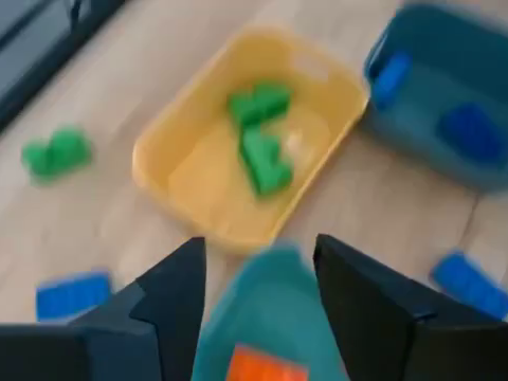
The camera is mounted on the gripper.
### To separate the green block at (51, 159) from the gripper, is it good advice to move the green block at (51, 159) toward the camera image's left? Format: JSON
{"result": "yes"}

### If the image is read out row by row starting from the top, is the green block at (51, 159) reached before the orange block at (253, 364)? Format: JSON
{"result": "yes"}

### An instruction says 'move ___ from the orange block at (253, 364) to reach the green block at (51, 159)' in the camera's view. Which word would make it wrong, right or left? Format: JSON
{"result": "right"}

